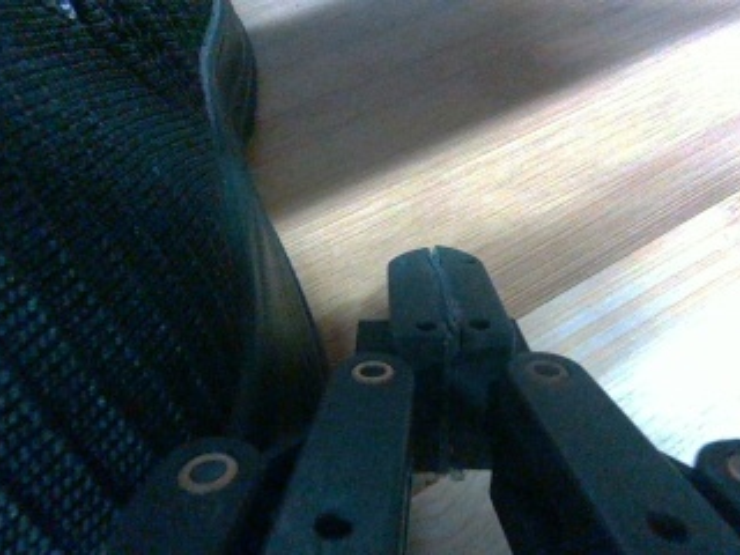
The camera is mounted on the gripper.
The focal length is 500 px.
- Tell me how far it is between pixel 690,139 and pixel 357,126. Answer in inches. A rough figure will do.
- 4 in
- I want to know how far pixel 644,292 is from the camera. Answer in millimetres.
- 113 mm
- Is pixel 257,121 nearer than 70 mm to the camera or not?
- nope
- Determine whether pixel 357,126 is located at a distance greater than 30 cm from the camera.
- nope
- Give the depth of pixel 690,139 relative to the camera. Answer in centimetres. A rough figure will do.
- 14 cm
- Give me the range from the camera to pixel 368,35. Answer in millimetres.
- 185 mm
